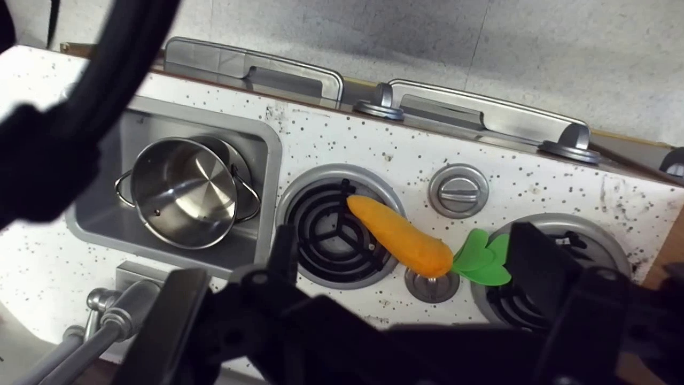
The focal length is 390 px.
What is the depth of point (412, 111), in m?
0.48
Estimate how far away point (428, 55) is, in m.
0.90
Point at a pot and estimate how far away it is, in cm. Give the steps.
Pixel: (184, 194)
Opposite edges: (152, 142), (220, 239)
Size in the image = sqrt((220 - 152)^2 + (239 - 142)^2) = 118 px
True size ≈ 12.8 cm
Depth = focal length * true size / size in the image = 390 * 12.8 / 118 = 42.3 cm
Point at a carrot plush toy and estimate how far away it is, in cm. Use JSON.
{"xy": [401, 236], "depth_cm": 35.0}
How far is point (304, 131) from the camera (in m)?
0.39
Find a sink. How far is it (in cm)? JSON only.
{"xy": [272, 187], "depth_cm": 40.7}
